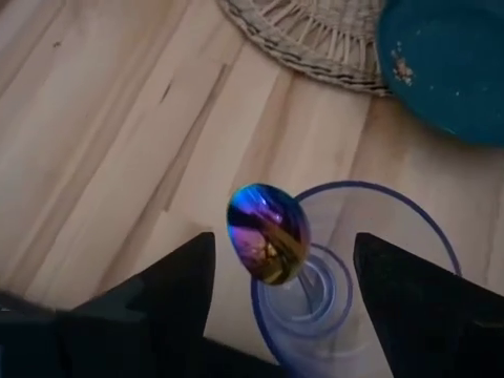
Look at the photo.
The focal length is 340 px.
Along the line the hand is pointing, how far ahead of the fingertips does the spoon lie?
14mm
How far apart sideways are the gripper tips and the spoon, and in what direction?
left: 9mm
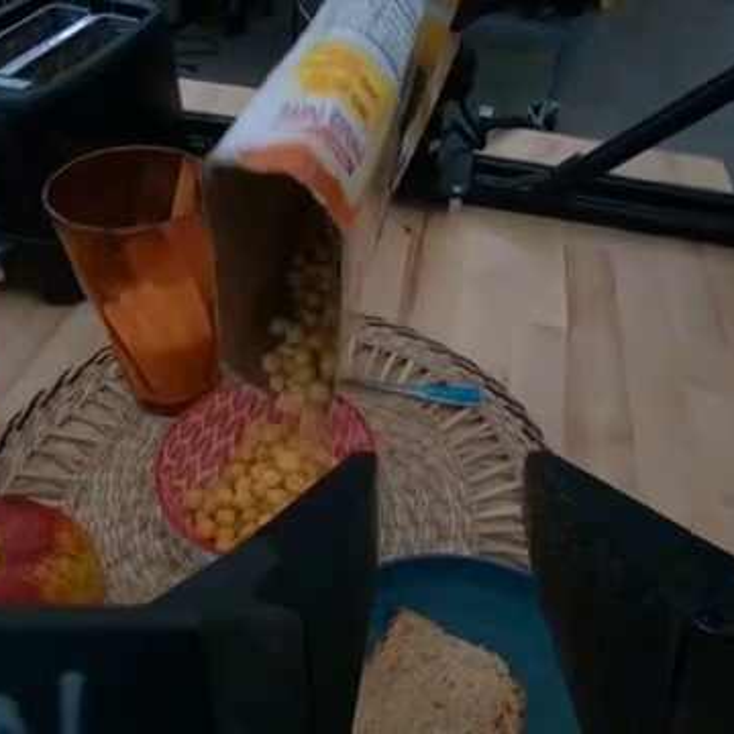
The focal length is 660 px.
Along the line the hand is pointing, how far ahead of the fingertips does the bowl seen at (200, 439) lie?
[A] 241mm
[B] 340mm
[A] 241mm
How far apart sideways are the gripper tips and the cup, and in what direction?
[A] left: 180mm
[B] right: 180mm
[A] left: 180mm
